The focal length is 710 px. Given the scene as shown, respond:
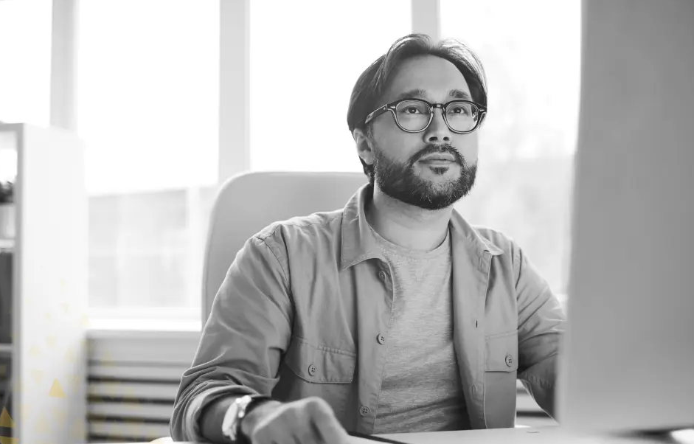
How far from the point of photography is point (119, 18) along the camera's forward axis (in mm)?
3001

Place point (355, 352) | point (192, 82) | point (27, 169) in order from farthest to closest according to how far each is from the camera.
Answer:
point (192, 82) > point (27, 169) > point (355, 352)

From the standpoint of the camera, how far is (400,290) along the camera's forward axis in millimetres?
1268

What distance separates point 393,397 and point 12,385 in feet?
5.60

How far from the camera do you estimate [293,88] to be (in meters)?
2.84

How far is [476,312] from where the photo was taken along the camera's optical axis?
1.26m

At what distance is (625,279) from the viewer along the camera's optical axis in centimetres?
36

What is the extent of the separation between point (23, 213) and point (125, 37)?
98 cm

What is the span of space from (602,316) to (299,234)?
91cm

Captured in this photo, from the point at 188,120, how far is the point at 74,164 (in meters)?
0.49

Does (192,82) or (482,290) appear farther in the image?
(192,82)

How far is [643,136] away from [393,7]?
99.8 inches

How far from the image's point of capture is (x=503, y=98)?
2.66 metres

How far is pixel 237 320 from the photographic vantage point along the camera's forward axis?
1097mm

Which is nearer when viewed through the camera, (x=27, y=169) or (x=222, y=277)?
(x=222, y=277)

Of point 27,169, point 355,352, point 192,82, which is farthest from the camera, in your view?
point 192,82

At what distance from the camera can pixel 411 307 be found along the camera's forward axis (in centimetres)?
126

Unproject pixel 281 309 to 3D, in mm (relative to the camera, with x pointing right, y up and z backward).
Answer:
(-108, -143, -1155)

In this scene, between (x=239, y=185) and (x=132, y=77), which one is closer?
(x=239, y=185)

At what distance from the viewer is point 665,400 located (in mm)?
382

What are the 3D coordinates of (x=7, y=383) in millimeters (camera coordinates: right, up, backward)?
(-1181, -563, -2429)

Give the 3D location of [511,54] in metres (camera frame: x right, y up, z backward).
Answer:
(0.61, 0.62, -2.67)

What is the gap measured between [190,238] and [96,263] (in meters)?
0.46
